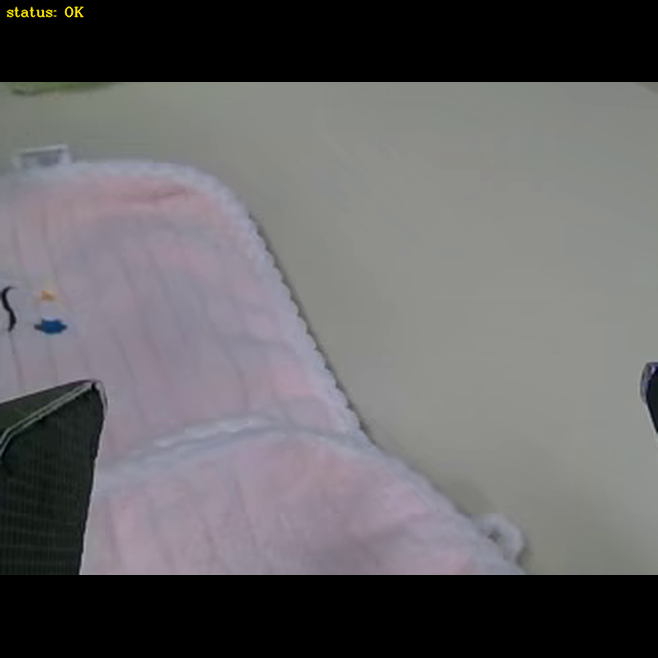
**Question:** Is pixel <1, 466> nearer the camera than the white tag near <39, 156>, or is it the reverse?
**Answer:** pixel <1, 466>

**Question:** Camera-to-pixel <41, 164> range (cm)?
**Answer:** 37.2

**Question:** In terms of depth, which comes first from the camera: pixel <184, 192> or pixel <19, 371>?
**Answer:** pixel <19, 371>

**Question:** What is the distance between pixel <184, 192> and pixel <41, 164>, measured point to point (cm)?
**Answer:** 7.4

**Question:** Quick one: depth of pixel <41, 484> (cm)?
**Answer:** 7.7

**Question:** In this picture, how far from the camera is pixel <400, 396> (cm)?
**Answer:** 28.6

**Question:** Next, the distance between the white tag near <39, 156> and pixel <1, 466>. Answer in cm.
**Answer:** 34.3

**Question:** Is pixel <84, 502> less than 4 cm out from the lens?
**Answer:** No

